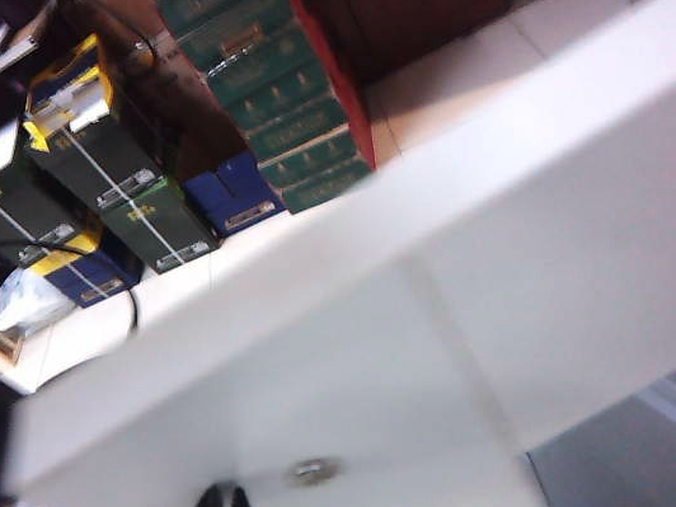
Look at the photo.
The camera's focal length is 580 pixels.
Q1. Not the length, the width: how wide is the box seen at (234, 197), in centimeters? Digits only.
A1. 17

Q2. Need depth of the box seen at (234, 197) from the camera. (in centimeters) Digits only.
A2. 132

